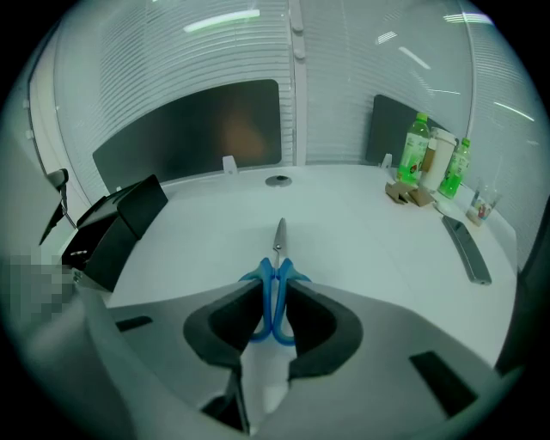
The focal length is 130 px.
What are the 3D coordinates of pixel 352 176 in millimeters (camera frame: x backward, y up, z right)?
(-331, 120, 226)

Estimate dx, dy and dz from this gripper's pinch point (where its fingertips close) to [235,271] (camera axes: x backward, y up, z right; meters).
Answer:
(-0.034, -0.009, -0.037)

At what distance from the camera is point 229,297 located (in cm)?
7.0

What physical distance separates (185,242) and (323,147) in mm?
462

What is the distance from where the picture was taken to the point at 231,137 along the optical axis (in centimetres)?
32.7

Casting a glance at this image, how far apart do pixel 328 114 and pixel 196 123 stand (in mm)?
394

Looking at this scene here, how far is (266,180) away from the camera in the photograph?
1.085 ft

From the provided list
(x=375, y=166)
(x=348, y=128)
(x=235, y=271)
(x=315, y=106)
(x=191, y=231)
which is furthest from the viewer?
(x=375, y=166)

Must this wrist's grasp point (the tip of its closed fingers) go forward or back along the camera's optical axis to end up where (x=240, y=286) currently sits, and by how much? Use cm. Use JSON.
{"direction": "back", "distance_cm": 1.9}

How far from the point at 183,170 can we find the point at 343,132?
0.549m

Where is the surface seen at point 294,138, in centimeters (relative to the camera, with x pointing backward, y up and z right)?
(-36.2, 24.6, 6.2)

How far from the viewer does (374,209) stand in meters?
0.210

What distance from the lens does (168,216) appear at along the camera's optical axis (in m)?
0.240

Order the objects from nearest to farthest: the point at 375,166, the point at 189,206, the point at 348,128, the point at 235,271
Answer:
the point at 235,271, the point at 189,206, the point at 348,128, the point at 375,166

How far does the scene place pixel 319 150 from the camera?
15.52 inches

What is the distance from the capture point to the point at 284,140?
357 millimetres

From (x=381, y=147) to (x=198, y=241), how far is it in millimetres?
604

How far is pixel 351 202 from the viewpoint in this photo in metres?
0.231

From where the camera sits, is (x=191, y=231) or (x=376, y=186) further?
(x=376, y=186)

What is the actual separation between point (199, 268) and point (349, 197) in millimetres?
290

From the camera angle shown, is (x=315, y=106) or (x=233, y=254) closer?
(x=233, y=254)

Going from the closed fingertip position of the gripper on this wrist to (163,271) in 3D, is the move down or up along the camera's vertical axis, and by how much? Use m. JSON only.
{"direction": "down", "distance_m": 0.022}

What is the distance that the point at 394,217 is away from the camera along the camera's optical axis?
18.6 centimetres

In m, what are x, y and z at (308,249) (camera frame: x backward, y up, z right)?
(-0.158, -0.039, 0.043)

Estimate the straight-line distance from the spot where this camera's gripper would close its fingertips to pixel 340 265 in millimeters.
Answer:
89

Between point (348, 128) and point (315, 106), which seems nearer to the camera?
point (315, 106)

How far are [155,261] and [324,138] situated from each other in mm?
525
